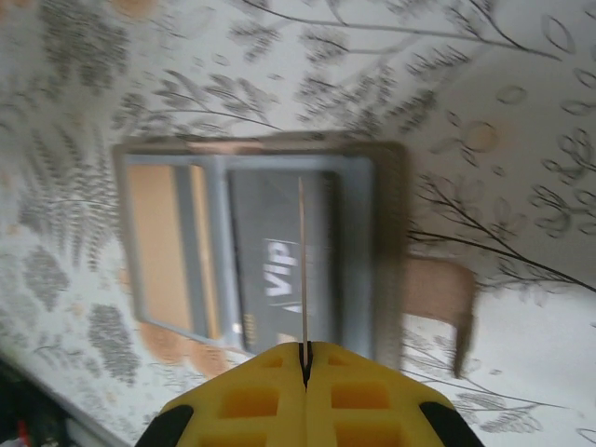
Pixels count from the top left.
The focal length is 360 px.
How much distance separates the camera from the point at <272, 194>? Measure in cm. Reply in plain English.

14.2 centimeters, roughly.

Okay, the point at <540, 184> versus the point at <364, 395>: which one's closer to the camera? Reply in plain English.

the point at <364, 395>

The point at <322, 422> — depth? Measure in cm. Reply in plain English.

The depth is 5.8 centimeters.

